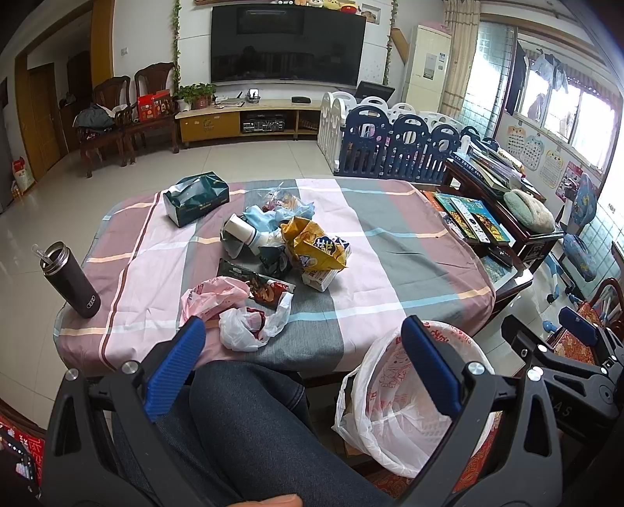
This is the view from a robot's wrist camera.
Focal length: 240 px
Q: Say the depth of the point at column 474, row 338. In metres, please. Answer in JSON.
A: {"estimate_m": 0.84}
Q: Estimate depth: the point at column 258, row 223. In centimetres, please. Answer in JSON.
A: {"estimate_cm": 50}
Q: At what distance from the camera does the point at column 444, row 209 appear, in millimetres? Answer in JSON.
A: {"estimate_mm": 653}
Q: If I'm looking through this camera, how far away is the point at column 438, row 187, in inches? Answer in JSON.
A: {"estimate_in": 32}
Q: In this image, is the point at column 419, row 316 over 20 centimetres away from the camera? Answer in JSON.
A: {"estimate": true}
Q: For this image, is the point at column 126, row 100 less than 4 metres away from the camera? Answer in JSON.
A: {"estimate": true}
